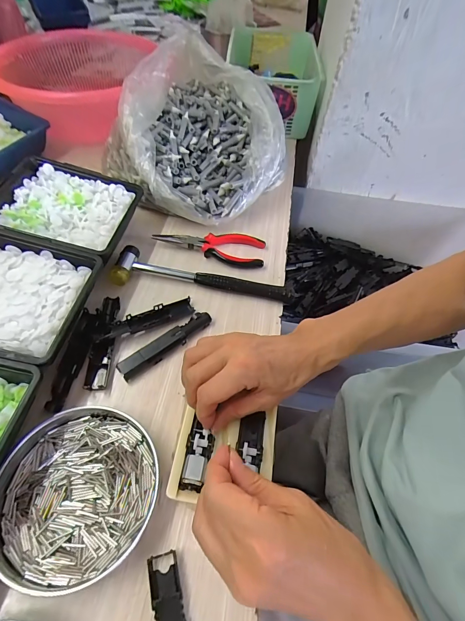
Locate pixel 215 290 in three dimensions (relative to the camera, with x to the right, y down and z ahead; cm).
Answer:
(-2.2, -2.7, 42.0)

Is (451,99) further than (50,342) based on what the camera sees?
Yes

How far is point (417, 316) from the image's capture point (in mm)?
314

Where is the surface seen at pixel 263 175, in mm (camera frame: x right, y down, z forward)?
(46, -203, 482)

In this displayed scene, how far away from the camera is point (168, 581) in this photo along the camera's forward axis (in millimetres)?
253

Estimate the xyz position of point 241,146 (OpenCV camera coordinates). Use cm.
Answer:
(1.4, -26.3, 51.2)

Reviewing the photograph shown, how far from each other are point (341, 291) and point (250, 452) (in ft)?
1.59

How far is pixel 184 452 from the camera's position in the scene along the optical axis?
0.959ft

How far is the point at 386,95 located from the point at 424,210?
251 mm

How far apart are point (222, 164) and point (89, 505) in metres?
0.48

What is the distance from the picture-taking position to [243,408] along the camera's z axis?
0.955 feet

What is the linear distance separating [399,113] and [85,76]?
68.8cm

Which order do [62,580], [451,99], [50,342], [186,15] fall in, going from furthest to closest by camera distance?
[186,15] → [451,99] → [50,342] → [62,580]

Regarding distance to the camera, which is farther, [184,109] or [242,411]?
[184,109]

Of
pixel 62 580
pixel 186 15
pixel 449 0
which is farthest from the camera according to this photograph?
pixel 186 15

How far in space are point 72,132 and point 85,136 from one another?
22 millimetres

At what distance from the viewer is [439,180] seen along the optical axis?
62.1cm

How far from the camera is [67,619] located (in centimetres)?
24.0

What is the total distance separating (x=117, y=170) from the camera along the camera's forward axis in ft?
1.64

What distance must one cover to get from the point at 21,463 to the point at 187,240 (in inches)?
12.50

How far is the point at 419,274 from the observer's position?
0.34 metres

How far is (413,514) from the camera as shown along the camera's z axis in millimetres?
288

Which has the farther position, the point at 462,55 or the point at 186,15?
the point at 186,15
